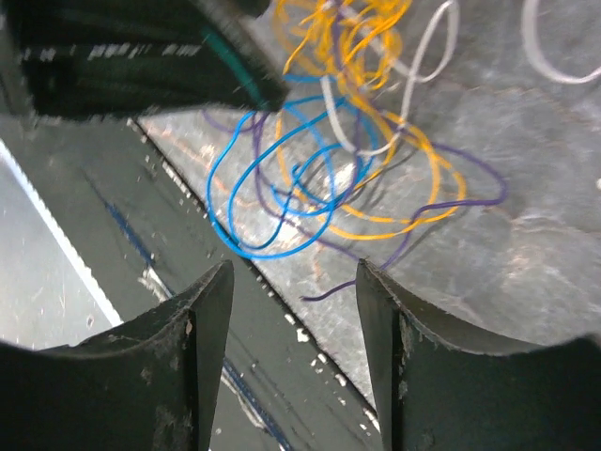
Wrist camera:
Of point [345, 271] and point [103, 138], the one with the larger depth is point [103, 138].
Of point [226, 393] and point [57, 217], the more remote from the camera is point [57, 217].
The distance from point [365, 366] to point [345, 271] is 2.1 inches.
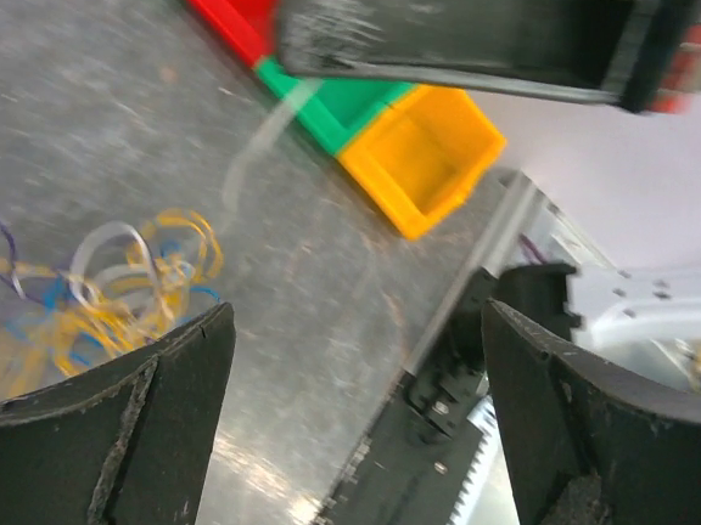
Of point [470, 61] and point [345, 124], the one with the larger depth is point [345, 124].
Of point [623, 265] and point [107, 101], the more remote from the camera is point [623, 265].
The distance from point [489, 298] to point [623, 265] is 12.6 inches.
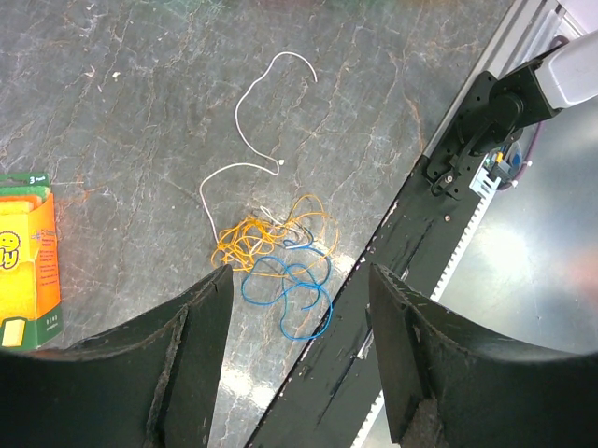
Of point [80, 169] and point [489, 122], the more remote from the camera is point [489, 122].
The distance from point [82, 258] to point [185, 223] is 4.2 inches.
